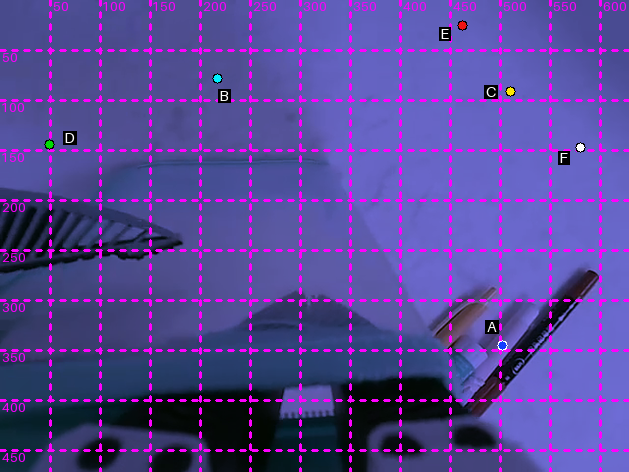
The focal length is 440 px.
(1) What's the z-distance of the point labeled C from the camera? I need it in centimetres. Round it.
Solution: 24 centimetres.
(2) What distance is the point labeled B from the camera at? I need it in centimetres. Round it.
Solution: 23 centimetres.
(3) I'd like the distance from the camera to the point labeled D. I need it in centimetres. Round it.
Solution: 23 centimetres.
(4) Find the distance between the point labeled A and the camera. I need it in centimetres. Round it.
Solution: 27 centimetres.
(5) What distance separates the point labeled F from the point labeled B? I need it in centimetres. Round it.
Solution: 20 centimetres.
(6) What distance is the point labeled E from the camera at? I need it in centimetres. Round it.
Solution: 23 centimetres.
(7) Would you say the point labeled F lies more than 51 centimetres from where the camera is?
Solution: No.
